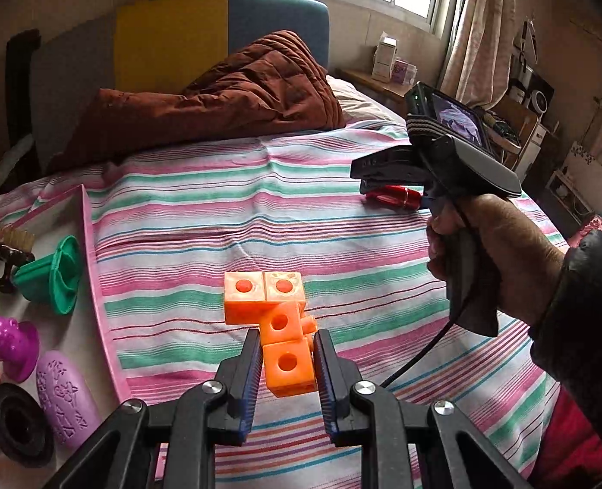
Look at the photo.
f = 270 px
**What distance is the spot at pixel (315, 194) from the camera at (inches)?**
about 12.1 in

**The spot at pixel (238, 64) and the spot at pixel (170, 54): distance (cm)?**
about 36.7 cm

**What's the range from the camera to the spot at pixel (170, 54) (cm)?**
about 61.3 cm

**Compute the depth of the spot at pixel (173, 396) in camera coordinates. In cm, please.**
about 12.8 cm

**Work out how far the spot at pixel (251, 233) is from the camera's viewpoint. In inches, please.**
about 9.6 in

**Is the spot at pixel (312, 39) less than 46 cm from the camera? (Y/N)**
N

